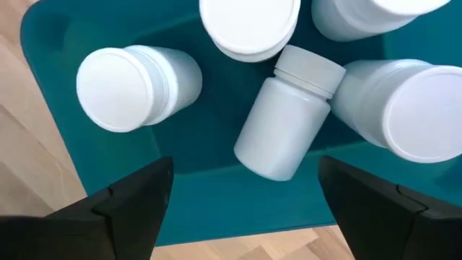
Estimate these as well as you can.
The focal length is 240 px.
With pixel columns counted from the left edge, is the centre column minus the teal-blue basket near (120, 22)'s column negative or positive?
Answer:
positive
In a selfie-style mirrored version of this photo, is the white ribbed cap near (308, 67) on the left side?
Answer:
yes
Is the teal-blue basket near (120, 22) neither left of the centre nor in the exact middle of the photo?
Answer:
no
